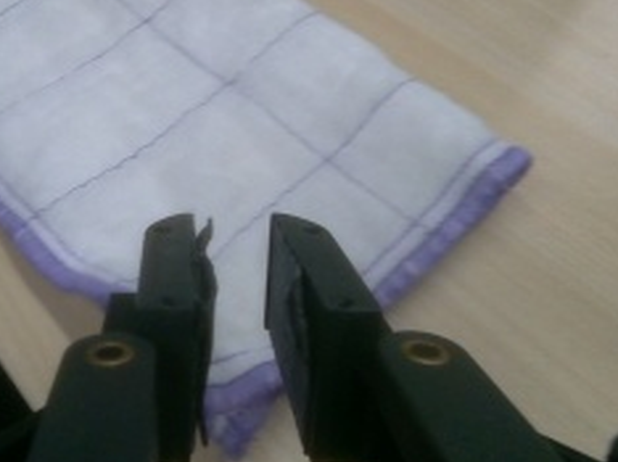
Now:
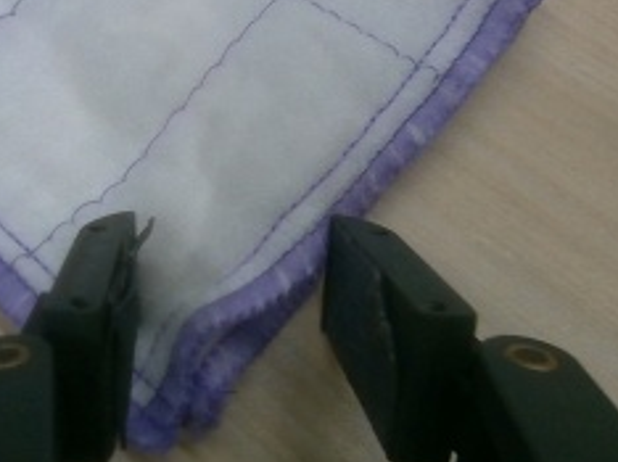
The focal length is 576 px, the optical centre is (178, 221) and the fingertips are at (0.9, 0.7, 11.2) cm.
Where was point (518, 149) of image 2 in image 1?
[486, 293]
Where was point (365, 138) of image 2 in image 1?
[374, 268]
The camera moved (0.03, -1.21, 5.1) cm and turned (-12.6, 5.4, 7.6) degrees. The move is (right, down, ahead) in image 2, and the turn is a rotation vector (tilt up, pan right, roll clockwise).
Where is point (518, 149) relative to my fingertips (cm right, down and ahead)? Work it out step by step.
Match in image 1: (486, 293)
Lens distortion: small
Without the rotation = (486, 293) rotated by (12.6, -5.4, -7.6) degrees = (419, 129)
Shift in x = 419 - 518 = -99 px
Pixels from centre = 419 - 178 = 241 px
Depth = (focal length * move right - pixels from centre * move ahead) / shift = (576 * 0.03 - 241 * 5.1) / (-99) = (17.28 - 1229.1) / (-99) = -1211.82 / (-99) = 12.2 cm
Right of the camera = (x - centre x) * depth / focal length = (518 - 178) * 12.2 / 576 = 7.2 cm
Down from the camera = (y - centre y) * depth / focal length = (149 - 221) * 12.2 / 576 = -1.5 cm
From the fingertips = (right, down, depth) - fingertips = (7.2, -1.5, 12.2) - (0.9, 0.7, 11.2) = (6.3, -2.2, 1.0) cm
Between the fingers? no
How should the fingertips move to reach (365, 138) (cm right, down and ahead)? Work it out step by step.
Match in image 1: (374, 268)
Lens distortion: small
Without the rotation = (374, 268) rotated by (12.6, -5.4, -7.6) degrees = (313, 119)
Shift in x = 313 - 365 = -52 px
Pixels from centre = 313 - 178 = 135 px
Depth = (focal length * move right - pixels from centre * move ahead) / shift = (576 * 0.03 - 135 * 5.1) / (-52) = (17.28 - 688.5) / (-52) = -671.22 / (-52) = 12.9 cm
Right of the camera = (x - centre x) * depth / focal length = (365 - 178) * 12.9 / 576 = 4.2 cm
Down from the camera = (y - centre y) * depth / focal length = (138 - 221) * 12.9 / 576 = -1.9 cm
From the fingertips = (right, down, depth) - fingertips = (4.2, -1.9, 12.9) - (0.9, 0.7, 11.2) = (3.3, -2.6, 1.7) cm
Between the fingers? no
